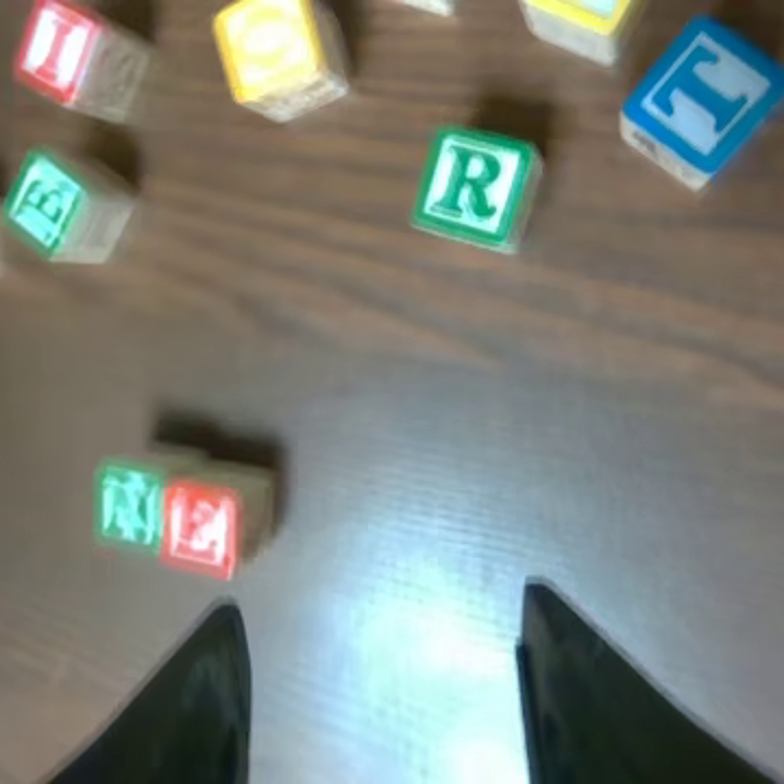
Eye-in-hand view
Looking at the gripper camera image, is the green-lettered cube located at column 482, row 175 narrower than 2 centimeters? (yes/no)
No.
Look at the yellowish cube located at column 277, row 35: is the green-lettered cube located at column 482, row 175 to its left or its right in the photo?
Right.
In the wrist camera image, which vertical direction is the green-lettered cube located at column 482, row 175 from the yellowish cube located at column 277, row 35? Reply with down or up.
Down.
